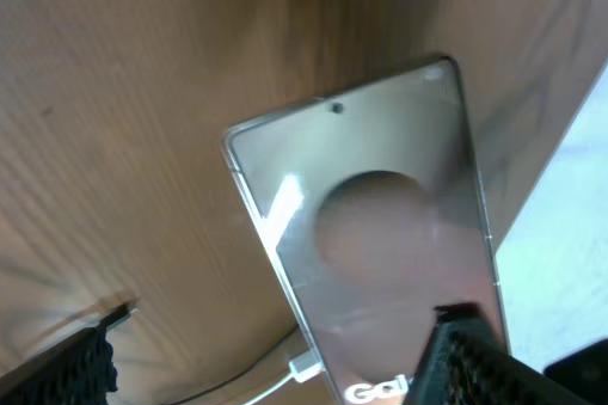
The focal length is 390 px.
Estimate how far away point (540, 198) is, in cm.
56.5
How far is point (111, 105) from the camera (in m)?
0.191
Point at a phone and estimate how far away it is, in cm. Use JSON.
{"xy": [352, 165], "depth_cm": 12.4}
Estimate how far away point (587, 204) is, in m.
0.496
